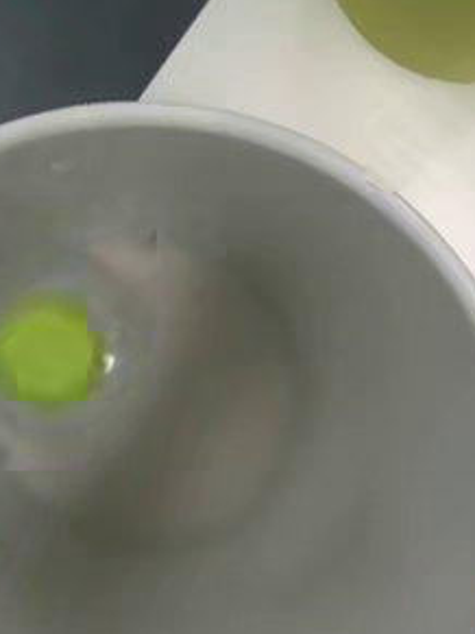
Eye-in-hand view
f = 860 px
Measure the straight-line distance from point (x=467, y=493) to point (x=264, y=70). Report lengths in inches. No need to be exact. 11 inches
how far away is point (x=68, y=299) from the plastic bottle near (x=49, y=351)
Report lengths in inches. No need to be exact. 1 inch
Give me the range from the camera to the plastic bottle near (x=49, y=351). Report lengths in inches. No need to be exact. 17 inches
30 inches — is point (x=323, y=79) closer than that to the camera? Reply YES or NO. YES
